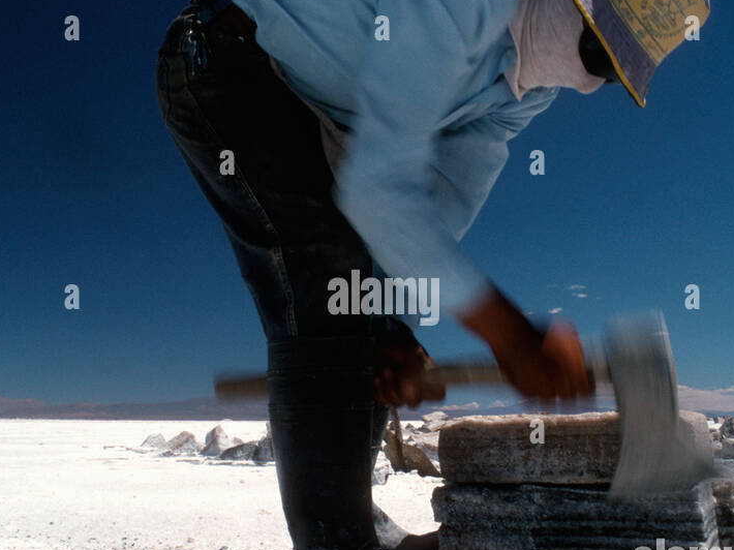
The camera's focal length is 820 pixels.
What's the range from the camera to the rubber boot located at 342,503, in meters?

1.295 m from the camera.

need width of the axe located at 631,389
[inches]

I'd say 9.9 in.

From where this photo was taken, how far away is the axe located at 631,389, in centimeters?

Depth: 114.3 cm.

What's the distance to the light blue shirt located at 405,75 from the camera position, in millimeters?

Around 1043 mm.

